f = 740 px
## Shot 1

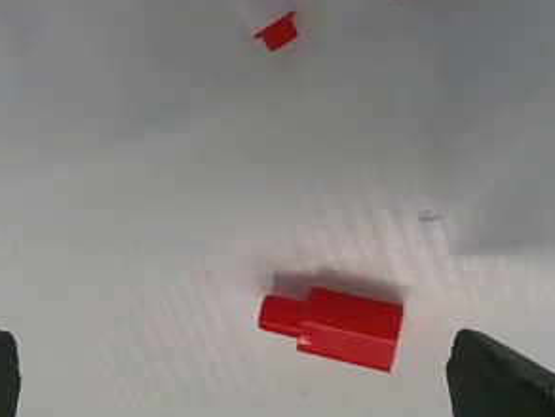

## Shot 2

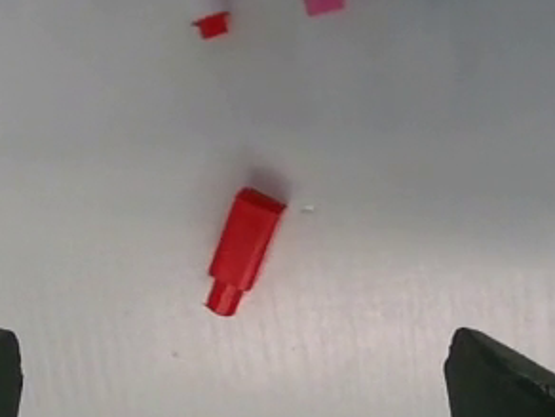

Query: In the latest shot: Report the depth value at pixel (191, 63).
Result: Approximately 0.195 metres.
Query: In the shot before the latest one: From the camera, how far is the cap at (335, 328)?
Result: Approximately 0.175 metres.
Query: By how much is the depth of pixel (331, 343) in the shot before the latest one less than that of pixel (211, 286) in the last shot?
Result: 0.027 metres.
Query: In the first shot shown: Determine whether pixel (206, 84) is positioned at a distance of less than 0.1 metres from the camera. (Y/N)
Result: N.
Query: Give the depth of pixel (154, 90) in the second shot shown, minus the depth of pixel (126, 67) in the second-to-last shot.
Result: 0.027 metres.
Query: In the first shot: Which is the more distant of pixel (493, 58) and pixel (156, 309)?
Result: Pixel (156, 309).
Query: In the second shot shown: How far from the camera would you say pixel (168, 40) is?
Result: Approximately 0.195 metres.
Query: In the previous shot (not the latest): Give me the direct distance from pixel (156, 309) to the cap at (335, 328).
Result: Approximately 0.052 metres.
